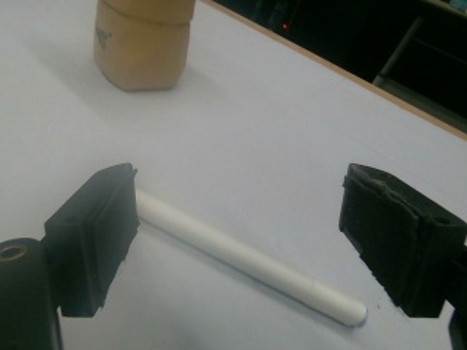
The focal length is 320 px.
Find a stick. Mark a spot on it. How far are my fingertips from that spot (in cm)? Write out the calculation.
Where the fingertips would meet: at (239, 193), depth ≈ 11.2 cm
Stick: at (248, 258), depth ≈ 15.5 cm
Ahead = object depth − fingertip depth = 15.5 − 11.2 = 4.3 cm
Right of the fingertips ≈ 0.8 cm
Down from the fingertips ≈ 3.5 cm
Distance = √(ahead² + right² + down²) = √(4.3² + 0.8² + 3.5²) = 5.6 cm
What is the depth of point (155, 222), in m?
0.162
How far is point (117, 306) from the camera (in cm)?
13.2
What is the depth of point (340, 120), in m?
0.326
